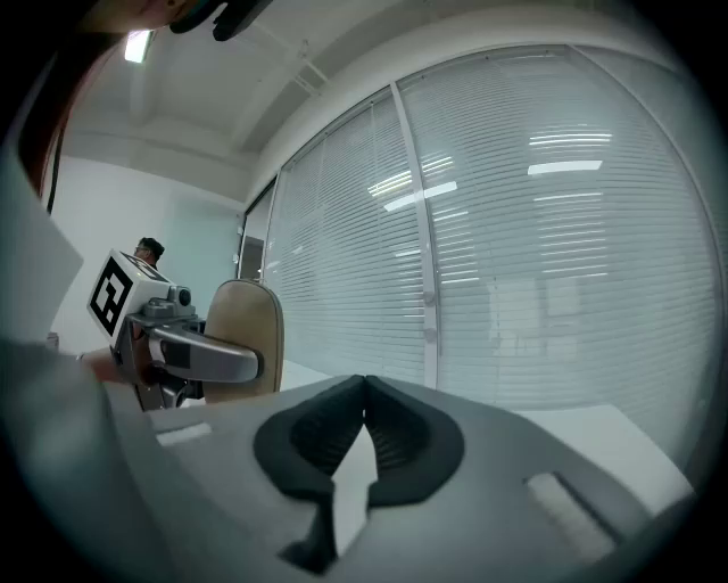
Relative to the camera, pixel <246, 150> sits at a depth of 1.891 m.
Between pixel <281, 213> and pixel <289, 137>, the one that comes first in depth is pixel <281, 213>.
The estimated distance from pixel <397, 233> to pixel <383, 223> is 0.078 m.
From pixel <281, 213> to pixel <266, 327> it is 1.334 m.
